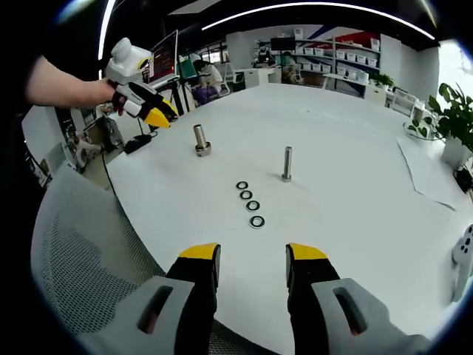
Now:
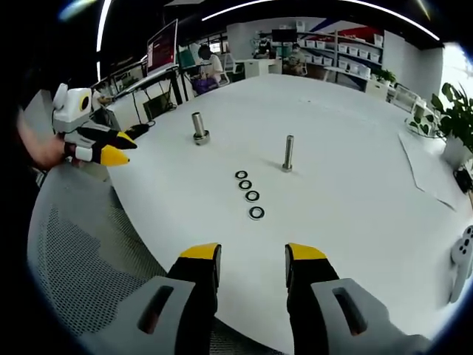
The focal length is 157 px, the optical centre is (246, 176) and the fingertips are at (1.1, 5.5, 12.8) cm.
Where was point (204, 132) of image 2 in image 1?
[205, 144]
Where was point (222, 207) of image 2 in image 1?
[224, 216]
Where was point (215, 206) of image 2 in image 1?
[216, 216]
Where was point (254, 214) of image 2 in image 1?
[255, 223]
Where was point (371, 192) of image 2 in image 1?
[370, 198]
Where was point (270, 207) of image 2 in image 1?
[270, 216]
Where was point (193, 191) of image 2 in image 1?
[195, 201]
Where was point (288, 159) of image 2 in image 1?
[287, 169]
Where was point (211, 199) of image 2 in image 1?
[213, 209]
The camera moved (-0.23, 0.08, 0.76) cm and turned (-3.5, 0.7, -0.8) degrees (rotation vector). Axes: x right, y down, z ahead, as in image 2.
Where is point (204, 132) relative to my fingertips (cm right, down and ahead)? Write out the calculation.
In image 1: (205, 144)
Lens distortion: small
With the camera's turn undone = (205, 144) rotated by (3.5, -0.7, 0.8) degrees = (203, 133)
Shift in x = 203 − 204 = -1 px, too small to triangulate
Estimated depth ≈ 31.6 cm
Right of the camera ≈ -9.0 cm
Down from the camera ≈ -9.4 cm
From the fingertips = (right, down, depth) − fingertips = (-9.0, -9.4, 31.6) − (1.1, 5.5, 12.8) = (-10.1, -14.9, 18.8) cm
Would the fingertips close on that exact spot? no
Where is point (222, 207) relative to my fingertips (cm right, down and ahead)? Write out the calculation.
In image 1: (224, 216)
Lens distortion: small
With the camera's turn undone = (224, 216) rotated by (3.5, -0.7, 0.8) degrees = (222, 206)
Shift in y = 206 − 207 = -1 px, too small to triangulate
Estimated depth ≈ 20.5 cm
Right of the camera = (x − centre x) × depth ÷ focal length = (222 − 246) × 20.5 ÷ 157 = -3.1 cm
Down from the camera = (y − centre y) × depth ÷ focal length = (207 − 176) × 20.5 ÷ 157 = 4.0 cm
From the fingertips = (right, down, depth) − fingertips = (-3.1, 4.0, 20.5) − (1.1, 5.5, 12.8) = (-4.2, -1.5, 7.7) cm
Would the fingertips close on that exact spot? no
